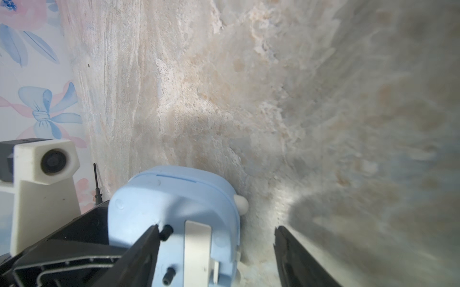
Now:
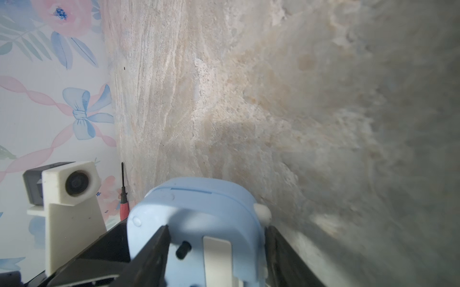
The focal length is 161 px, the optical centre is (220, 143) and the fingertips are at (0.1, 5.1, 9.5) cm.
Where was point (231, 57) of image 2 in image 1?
[185, 58]
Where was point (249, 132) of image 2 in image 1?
[203, 124]
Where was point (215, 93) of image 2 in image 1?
[175, 90]
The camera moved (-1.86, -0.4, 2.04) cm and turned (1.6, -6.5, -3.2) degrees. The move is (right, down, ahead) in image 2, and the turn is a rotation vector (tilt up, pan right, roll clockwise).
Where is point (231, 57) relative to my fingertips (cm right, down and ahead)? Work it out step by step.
Same point in image 1: (185, 58)
Lens distortion: small
With the camera's turn undone = (185, 58) rotated by (-1.6, 6.5, 3.2) degrees = (209, 64)
Disparity in x = 209 - 231 = -22 px
Pixels from centre = 209 - 220 = -11 px
Depth = (focal length * move right - pixels from centre * move ahead) / disparity = (161 * (-1.86) - (-11) * 2.04) / (-22) = (-299.46 - (-22.44)) / (-22) = -277.02 / (-22) = 12.6 cm
Right of the camera ≈ 0.9 cm
Down from the camera ≈ -6.3 cm
Offset = (right, down, depth) - fingertips = (0.9, -6.3, 12.6) - (0.1, 5.1, 9.5) = (0.8, -11.4, 3.1) cm
If I closed now, would that point be between the fingertips? no
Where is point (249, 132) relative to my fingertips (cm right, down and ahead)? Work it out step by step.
Same point in image 1: (203, 124)
Lens distortion: small
With the camera's turn undone = (203, 124) rotated by (-1.6, 6.5, 3.2) degrees = (222, 128)
Disparity in x = 222 - 249 = -27 px
Pixels from centre = 222 - 220 = 2 px
Depth = (focal length * move right - pixels from centre * move ahead) / disparity = (161 * (-1.86) - 2 * 2.04) / (-27) = (-299.46 - 4.08) / (-27) = -303.54 / (-27) = 11.2 cm
Right of the camera = (x - centre x) * depth / focal length = (249 - 220) * 11.2 / 161 = 2.0 cm
Down from the camera = (y - centre y) * depth / focal length = (132 - 143) * 11.2 / 161 = -0.8 cm
Offset = (right, down, depth) - fingertips = (2.0, -0.8, 11.2) - (0.1, 5.1, 9.5) = (1.9, -5.9, 1.7) cm
If I closed now, would that point be between the fingertips? no
